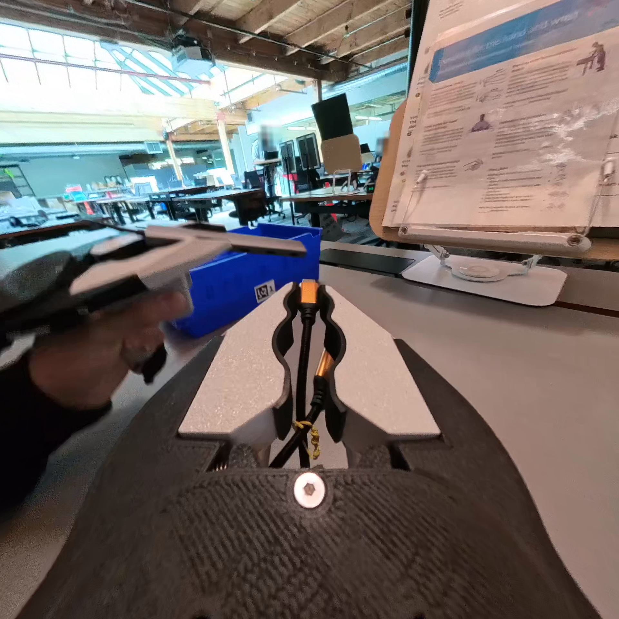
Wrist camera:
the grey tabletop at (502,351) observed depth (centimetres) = 29.3
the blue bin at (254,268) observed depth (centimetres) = 40.7
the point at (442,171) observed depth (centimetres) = 38.1
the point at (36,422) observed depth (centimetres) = 18.3
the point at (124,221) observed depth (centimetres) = 496.9
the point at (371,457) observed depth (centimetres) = 5.8
